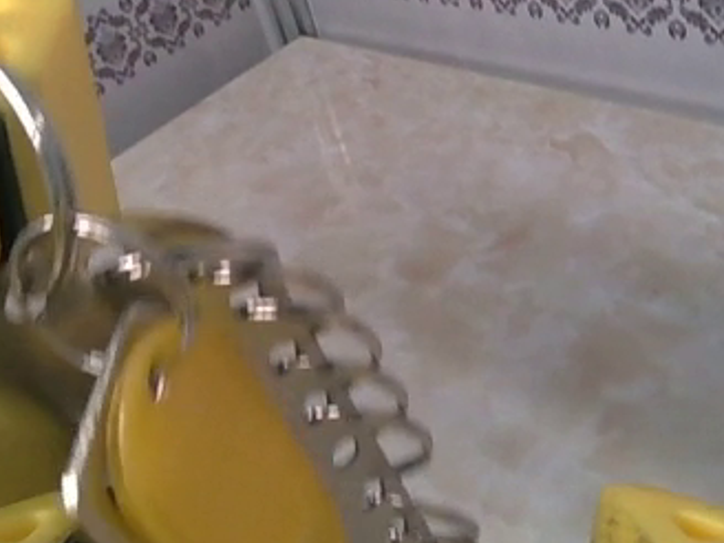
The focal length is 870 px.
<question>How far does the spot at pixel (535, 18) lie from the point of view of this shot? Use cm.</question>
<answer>66.9 cm</answer>
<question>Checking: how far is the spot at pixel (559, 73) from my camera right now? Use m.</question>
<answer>0.682 m</answer>
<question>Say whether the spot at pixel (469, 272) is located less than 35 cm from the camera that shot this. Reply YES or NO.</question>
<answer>NO</answer>
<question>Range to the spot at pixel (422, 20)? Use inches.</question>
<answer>30.0 in</answer>
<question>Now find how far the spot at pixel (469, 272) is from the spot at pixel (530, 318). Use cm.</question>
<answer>5.7 cm</answer>
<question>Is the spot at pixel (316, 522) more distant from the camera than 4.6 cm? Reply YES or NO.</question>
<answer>YES</answer>
